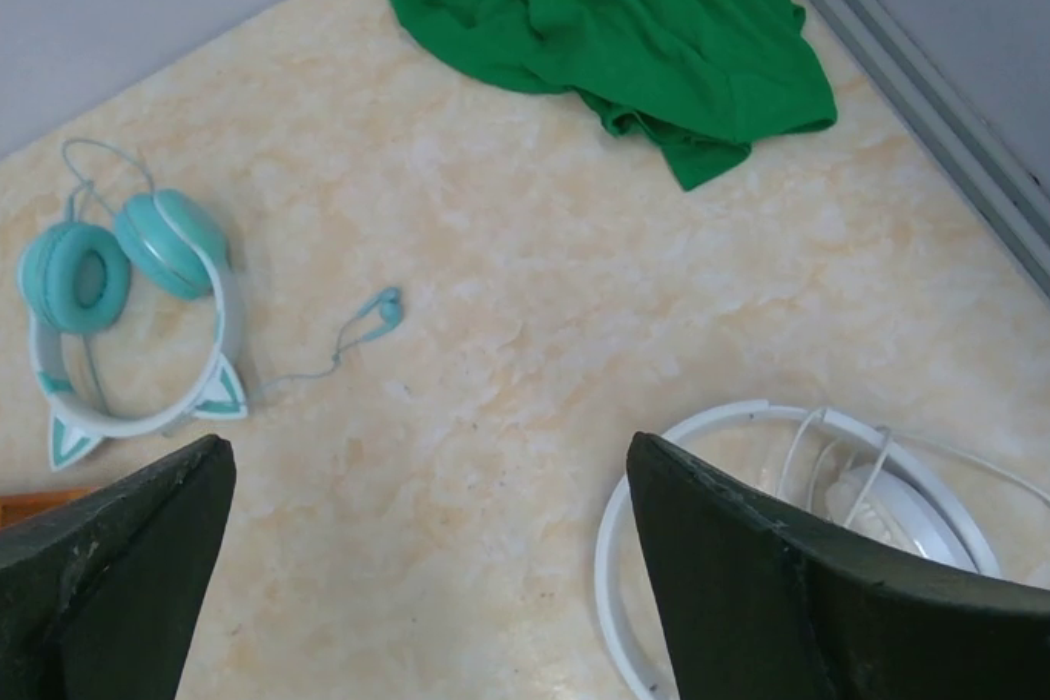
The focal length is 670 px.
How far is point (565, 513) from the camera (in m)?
0.424
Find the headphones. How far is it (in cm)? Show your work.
Location: (163, 240)
Endpoints: (29, 311), (232, 272)
Span in the image = sqrt((232 - 29)^2 + (311 - 272)^2) = 207 px
Physical span: about 16.2 cm
Depth = focal length * physical span / span in the image = 670 * 16.2 / 207 = 52.4 cm
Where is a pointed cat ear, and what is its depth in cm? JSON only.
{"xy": [223, 401], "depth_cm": 48.2}
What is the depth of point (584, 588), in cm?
40.8
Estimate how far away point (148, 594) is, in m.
0.104
